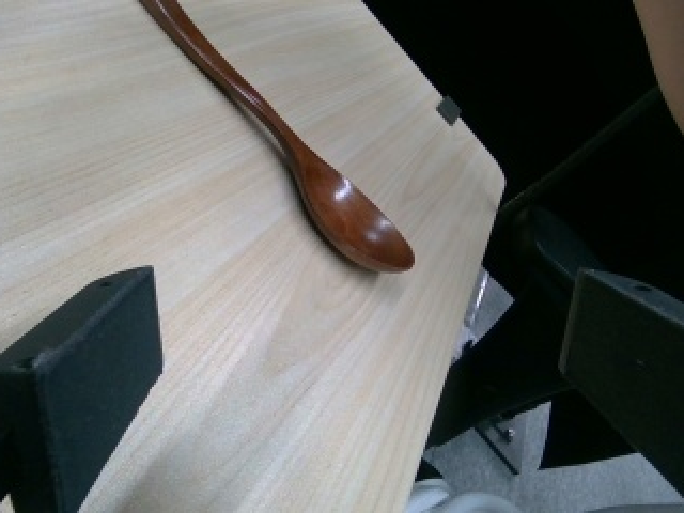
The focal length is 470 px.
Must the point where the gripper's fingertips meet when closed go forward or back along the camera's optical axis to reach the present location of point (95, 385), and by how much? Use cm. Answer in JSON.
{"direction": "back", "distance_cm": 4.9}

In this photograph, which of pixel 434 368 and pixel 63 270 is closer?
pixel 63 270

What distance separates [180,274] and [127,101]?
0.241ft

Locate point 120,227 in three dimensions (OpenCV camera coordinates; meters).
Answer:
(-0.069, -0.009, 0.142)

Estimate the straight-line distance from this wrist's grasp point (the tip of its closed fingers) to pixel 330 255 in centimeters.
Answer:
9.1

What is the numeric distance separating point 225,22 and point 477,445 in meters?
1.213

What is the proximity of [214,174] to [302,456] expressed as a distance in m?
0.109

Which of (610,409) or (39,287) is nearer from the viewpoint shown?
(610,409)

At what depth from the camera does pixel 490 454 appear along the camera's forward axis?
4.014 feet

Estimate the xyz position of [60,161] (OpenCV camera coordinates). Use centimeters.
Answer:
(-8.7, -3.0, 14.0)

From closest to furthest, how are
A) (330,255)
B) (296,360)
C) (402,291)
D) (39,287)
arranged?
(39,287)
(296,360)
(330,255)
(402,291)

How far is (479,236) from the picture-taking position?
12.84 inches

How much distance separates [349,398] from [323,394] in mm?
12

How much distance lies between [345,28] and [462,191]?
153 mm

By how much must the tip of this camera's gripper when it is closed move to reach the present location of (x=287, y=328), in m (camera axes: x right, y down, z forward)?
(-0.024, 0.018, 0.053)

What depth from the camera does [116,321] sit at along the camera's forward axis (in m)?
0.068

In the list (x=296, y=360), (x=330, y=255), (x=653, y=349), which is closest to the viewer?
(x=653, y=349)

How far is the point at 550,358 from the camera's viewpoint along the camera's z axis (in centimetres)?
37.1

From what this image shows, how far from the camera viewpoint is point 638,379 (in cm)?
8.0

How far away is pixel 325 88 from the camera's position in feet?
0.932

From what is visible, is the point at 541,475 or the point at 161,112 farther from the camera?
the point at 541,475

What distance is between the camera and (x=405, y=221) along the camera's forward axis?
26.5 centimetres

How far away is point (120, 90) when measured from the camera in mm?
171

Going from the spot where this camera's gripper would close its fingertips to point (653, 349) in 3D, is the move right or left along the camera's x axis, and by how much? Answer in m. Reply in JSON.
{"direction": "right", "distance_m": 0.046}

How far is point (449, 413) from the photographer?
17.14 inches

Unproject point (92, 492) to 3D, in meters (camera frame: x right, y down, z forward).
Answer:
(-0.057, 0.055, 0.104)

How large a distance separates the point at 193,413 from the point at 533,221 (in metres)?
0.307
